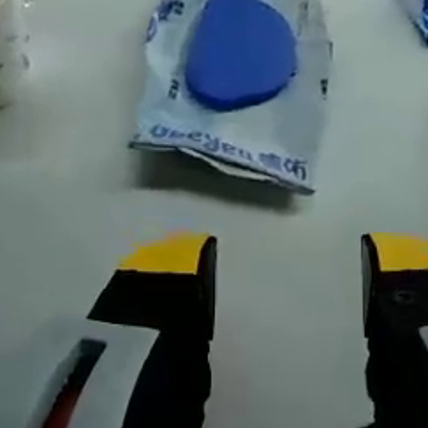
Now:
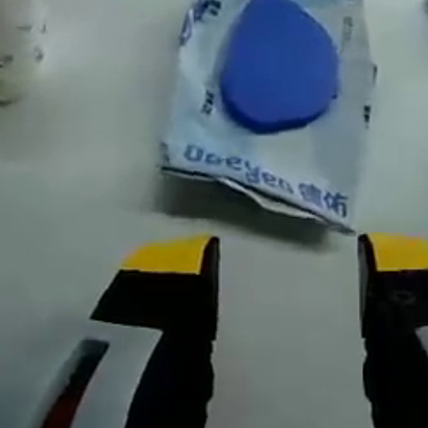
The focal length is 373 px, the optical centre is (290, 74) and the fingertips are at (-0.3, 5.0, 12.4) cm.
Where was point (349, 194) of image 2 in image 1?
[308, 159]
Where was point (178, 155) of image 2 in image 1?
[145, 133]
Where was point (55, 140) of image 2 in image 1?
[44, 136]
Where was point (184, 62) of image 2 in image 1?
[150, 56]
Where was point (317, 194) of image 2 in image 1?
[276, 160]
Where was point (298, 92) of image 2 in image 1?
[258, 73]
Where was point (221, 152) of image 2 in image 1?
[184, 129]
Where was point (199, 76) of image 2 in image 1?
[166, 67]
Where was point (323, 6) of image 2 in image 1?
out of view
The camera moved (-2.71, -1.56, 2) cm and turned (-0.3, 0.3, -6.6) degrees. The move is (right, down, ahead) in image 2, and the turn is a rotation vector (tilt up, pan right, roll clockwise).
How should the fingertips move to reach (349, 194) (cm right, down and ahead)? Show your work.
Same point in image 1: (308, 159)
Lens distortion: small
Without the rotation = (308, 159) rotated by (0.3, -0.3, 6.6) degrees = (296, 158)
Shift in x = 296 - 349 = -53 px
Pixels from centre = 296 - 290 = 6 px
Depth = (focal length * move right - pixels from centre * move ahead) / shift = (373 * (-2.71) - 6 * 2) / (-53) = (-1010.83 - 12) / (-53) = -1022.83 / (-53) = 19.3 cm
Right of the camera: about 3.2 cm
Down from the camera: about 6.5 cm
From the fingertips = (right, down, depth) - fingertips = (3.2, 6.5, 19.3) - (-0.3, 5.0, 12.4) = (3.5, 1.5, 6.9) cm
Would the fingertips close on that exact spot? no
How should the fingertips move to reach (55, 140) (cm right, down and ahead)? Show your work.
Same point in image 1: (44, 136)
Lens distortion: too large to triangulate
Depth by eye: about 15.5 cm
Right of the camera: about -11.5 cm
Down from the camera: about 3.2 cm
From the fingertips = (right, down, depth) - fingertips = (-11.5, 3.2, 15.5) - (-0.3, 5.0, 12.4) = (-11.2, -1.8, 3.1) cm
Would the fingertips close on that exact spot? no
